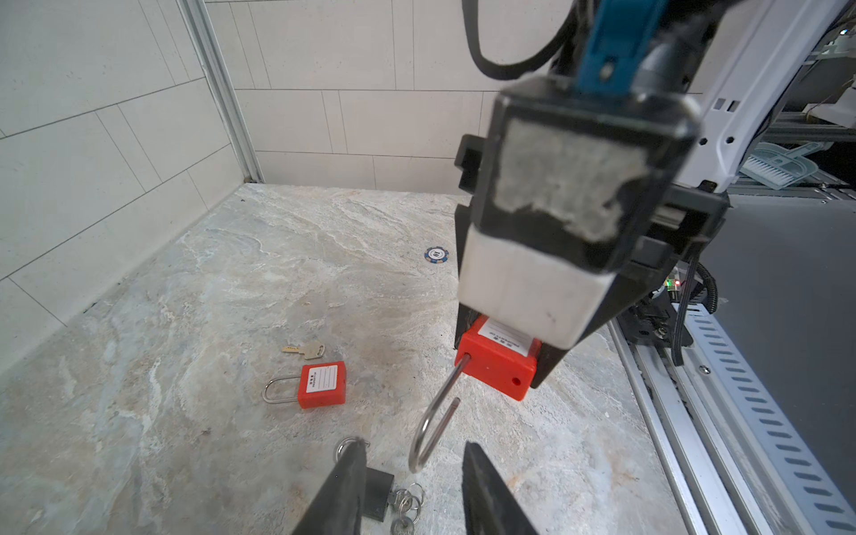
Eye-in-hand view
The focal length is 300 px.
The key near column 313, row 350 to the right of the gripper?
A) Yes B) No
B
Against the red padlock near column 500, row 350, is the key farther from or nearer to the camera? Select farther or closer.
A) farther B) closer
A
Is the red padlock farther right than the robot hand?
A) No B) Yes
B
